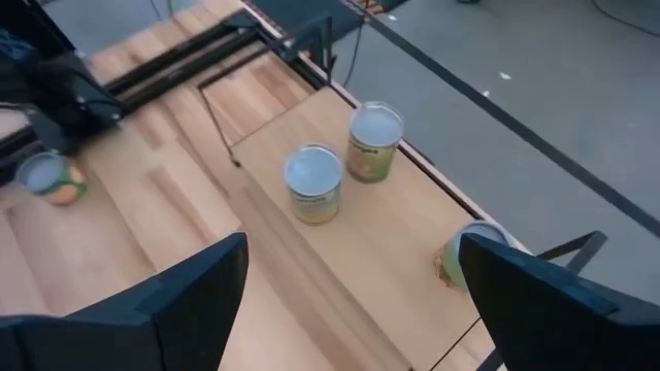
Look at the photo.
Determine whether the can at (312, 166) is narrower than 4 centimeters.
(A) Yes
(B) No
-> (B) No
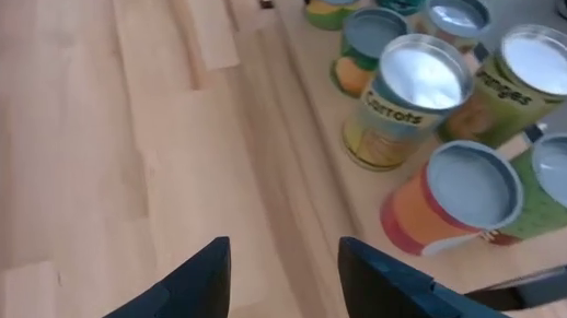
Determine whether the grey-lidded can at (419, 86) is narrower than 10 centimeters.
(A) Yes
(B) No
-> (A) Yes
